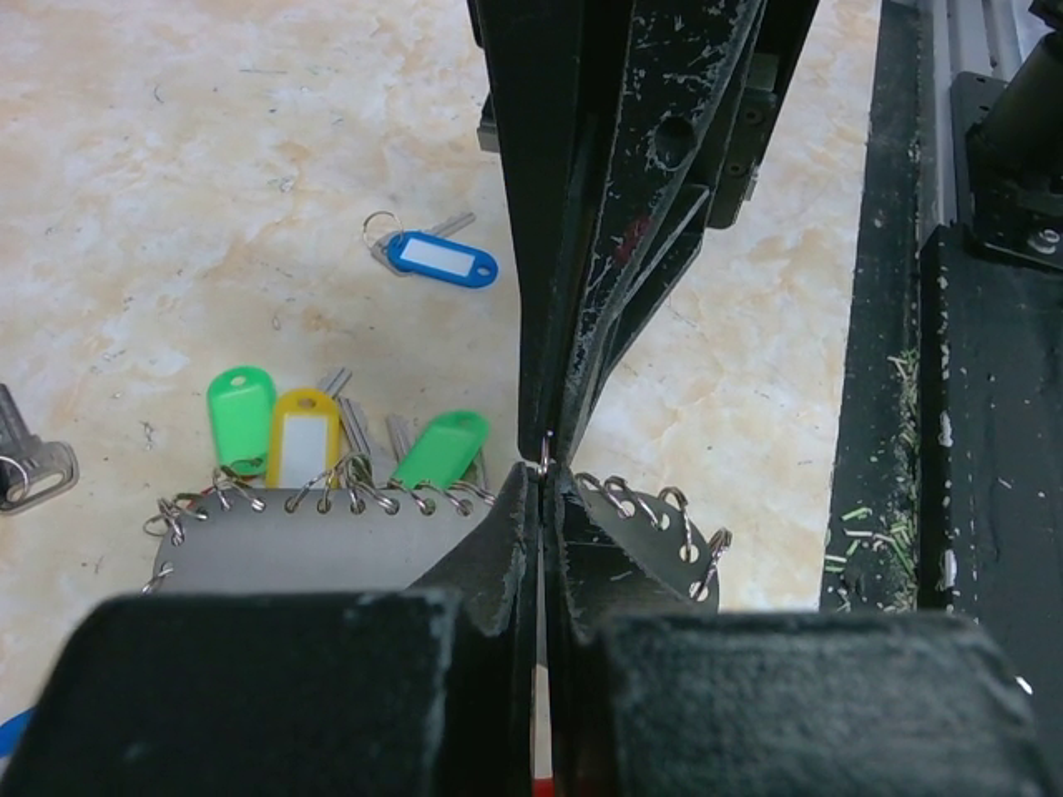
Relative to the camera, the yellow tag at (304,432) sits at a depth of 9 inches.
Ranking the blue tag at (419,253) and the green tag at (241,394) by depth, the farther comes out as the blue tag.
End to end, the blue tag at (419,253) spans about 2 inches.
